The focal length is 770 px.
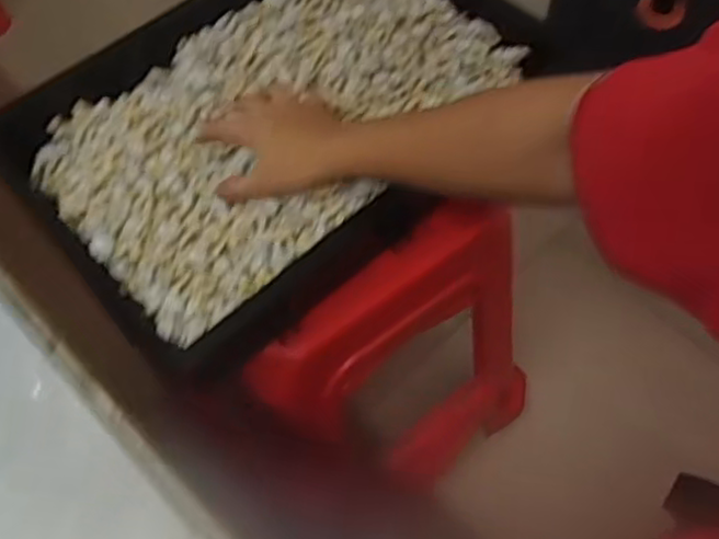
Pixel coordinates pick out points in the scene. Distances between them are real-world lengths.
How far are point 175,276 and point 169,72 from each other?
221 mm

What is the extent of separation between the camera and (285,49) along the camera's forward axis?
730 millimetres

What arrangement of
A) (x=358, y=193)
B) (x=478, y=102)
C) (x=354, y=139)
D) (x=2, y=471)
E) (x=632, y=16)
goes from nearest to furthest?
(x=2, y=471)
(x=478, y=102)
(x=354, y=139)
(x=358, y=193)
(x=632, y=16)

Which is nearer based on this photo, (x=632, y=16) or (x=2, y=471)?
(x=2, y=471)

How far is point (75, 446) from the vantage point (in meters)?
0.36

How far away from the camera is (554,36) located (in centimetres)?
154.5

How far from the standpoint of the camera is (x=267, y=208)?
0.65m

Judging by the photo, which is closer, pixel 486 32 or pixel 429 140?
pixel 429 140

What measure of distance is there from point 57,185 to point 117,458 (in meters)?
0.38

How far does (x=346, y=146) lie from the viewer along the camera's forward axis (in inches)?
21.85

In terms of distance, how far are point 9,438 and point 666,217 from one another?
0.32m

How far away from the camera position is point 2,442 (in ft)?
1.19

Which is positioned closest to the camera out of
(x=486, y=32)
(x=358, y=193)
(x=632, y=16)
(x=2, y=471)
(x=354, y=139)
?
(x=2, y=471)

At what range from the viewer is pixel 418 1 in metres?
0.75

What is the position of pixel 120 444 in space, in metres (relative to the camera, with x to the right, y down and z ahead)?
(-0.109, 0.079, 0.356)

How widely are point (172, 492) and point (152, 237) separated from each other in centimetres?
32.2

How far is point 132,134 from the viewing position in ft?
2.22

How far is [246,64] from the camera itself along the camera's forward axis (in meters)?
0.72

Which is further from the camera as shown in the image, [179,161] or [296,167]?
[179,161]

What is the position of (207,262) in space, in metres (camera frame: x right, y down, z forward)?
(-0.121, -0.006, 0.617)

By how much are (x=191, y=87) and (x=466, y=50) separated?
0.26 meters

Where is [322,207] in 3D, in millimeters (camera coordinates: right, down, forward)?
(-30, -51, 634)
